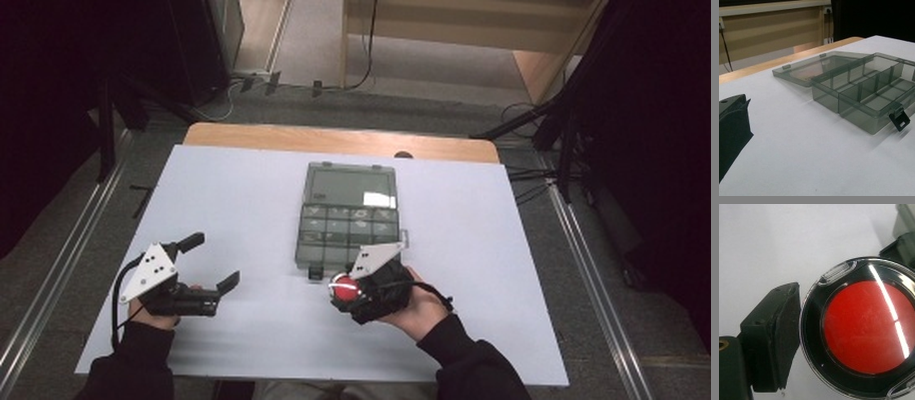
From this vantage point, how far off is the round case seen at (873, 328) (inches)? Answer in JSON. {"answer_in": 3.2}
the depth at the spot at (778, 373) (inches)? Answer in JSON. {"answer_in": 3.0}
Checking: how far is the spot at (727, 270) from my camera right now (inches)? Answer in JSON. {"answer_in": 7.8}
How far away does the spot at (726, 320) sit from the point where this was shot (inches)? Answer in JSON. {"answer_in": 7.1}
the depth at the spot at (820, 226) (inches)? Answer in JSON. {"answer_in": 8.2}
